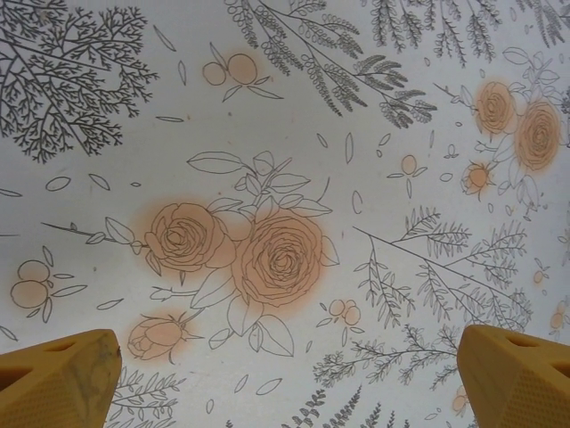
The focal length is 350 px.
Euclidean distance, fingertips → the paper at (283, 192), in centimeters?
about 7 cm
